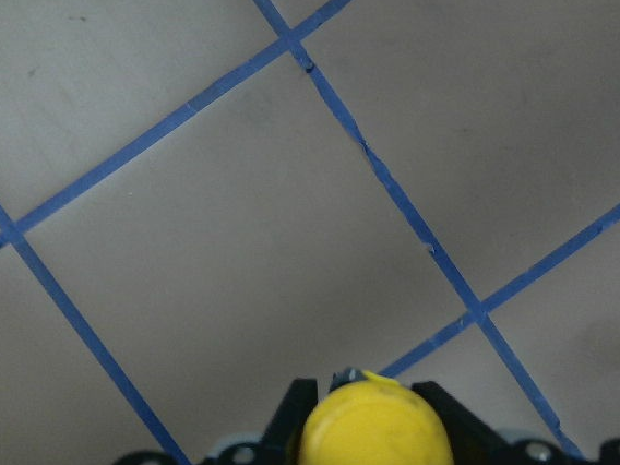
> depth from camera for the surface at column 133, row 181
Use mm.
365 mm.
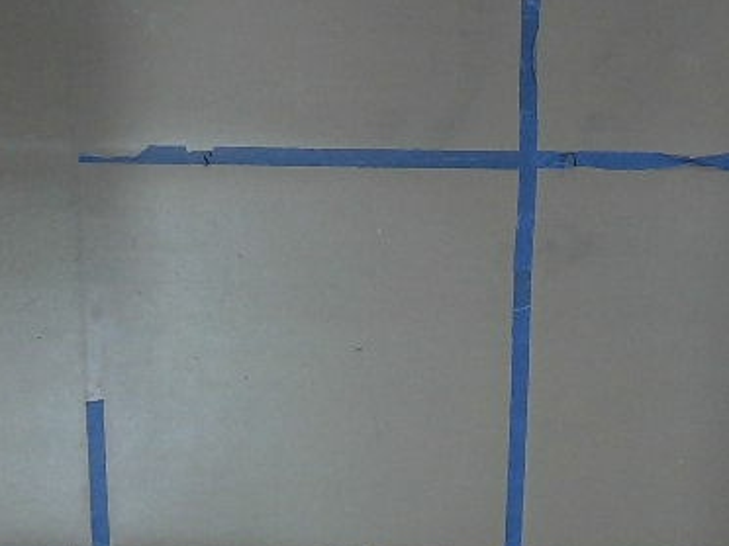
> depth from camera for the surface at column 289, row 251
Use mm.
521 mm.
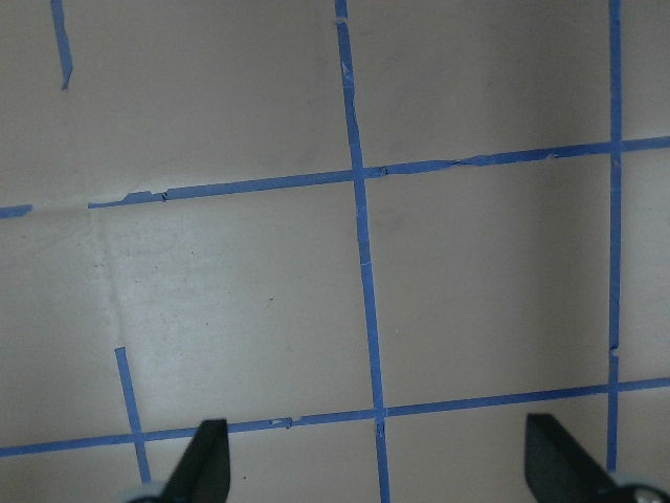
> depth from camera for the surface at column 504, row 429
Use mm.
498 mm.
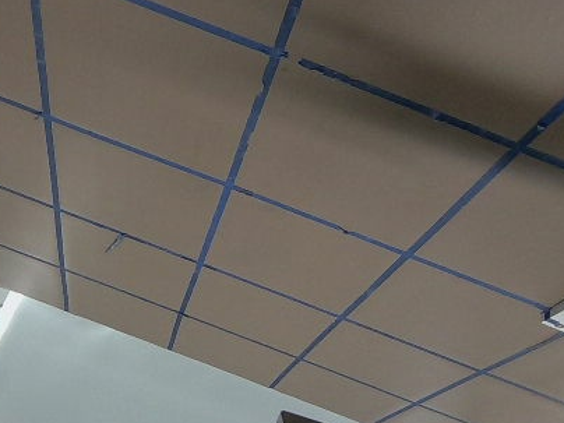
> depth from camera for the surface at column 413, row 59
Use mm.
563 mm.
